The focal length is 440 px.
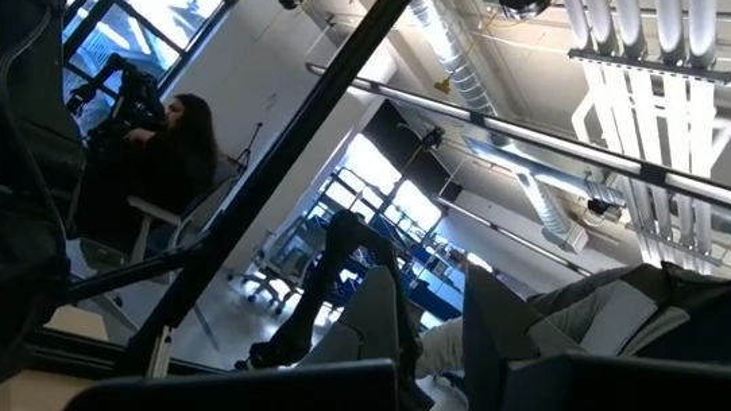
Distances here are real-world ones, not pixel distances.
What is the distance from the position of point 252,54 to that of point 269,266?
220.9 centimetres

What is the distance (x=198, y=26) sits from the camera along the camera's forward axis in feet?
13.936

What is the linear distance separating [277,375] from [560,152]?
289.0 cm

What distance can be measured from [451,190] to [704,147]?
10.637 ft

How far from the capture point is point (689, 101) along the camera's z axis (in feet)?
6.812

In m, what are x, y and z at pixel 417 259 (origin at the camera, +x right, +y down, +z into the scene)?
(0.624, 0.648, 5.211)

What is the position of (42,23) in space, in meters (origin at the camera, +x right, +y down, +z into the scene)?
(-0.295, -0.166, 0.410)

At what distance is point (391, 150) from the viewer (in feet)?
17.105

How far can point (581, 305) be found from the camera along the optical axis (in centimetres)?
74.6

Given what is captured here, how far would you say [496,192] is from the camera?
5.221 meters

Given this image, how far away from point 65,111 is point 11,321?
7.12 inches

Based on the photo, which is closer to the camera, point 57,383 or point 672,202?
point 57,383

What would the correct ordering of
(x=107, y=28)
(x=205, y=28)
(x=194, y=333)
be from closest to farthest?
1. (x=194, y=333)
2. (x=107, y=28)
3. (x=205, y=28)

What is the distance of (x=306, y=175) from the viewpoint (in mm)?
4833

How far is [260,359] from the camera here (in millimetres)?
816

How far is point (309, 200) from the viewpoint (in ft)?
16.064

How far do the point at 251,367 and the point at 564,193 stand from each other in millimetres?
4523

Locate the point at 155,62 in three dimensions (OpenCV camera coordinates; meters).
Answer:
(-1.945, -1.326, 4.140)

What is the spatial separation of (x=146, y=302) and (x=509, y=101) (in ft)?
10.901

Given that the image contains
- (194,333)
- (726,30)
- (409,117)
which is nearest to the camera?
(726,30)

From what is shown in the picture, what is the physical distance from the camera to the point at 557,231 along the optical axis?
191.40 inches

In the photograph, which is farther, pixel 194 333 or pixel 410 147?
pixel 410 147

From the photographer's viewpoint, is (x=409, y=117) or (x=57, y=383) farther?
(x=409, y=117)
